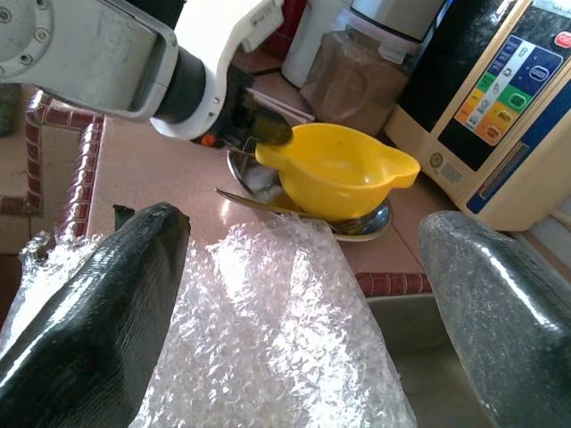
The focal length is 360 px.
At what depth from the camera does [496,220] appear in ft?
1.31

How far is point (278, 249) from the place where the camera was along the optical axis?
0.23 meters

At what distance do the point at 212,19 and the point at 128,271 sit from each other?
0.636ft

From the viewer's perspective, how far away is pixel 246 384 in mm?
163

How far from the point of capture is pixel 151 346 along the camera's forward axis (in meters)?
0.07

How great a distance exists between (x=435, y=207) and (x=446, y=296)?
39.0 centimetres

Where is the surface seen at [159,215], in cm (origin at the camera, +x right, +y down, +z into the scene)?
(-3.1, 0.2, 8.7)

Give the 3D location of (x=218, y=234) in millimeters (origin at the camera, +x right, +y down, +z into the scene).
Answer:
(-50, 20, 270)

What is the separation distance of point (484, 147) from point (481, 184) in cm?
4.1

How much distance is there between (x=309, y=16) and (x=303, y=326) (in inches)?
20.88

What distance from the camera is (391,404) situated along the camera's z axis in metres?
0.17

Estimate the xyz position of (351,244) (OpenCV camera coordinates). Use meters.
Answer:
(0.062, 0.033, 0.322)

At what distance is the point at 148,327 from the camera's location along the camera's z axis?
71 mm

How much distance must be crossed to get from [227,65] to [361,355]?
0.18m

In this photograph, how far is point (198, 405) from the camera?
151mm

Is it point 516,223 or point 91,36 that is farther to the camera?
point 516,223

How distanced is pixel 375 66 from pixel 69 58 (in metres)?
0.38

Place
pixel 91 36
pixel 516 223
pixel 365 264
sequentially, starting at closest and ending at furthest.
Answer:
pixel 91 36
pixel 365 264
pixel 516 223

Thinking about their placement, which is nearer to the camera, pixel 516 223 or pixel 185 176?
pixel 185 176

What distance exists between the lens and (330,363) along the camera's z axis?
18.1 cm

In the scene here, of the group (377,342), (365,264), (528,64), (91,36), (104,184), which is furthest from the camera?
(528,64)

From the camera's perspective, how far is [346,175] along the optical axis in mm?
354

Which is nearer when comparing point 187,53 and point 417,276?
point 187,53
